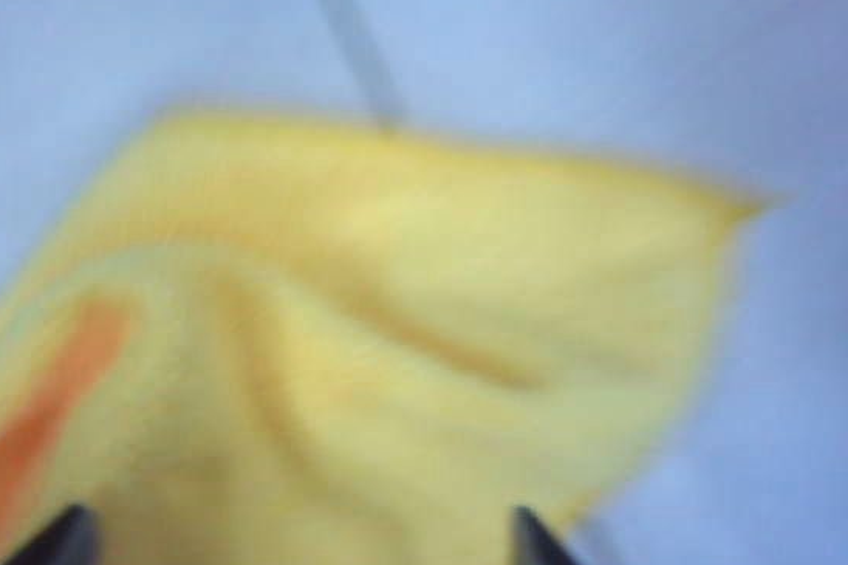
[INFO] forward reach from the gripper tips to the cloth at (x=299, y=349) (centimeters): 7
